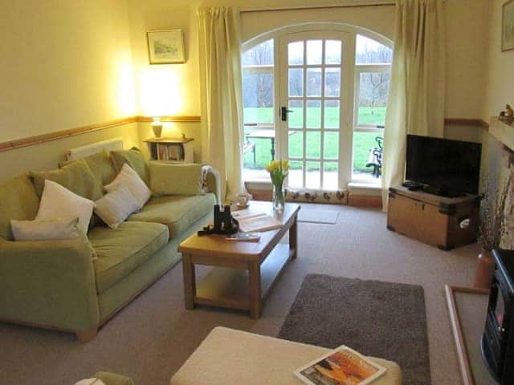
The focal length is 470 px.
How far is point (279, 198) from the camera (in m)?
3.609
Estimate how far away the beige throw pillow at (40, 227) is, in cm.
269.1
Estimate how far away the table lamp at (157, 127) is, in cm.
540.6
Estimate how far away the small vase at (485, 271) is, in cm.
304.9
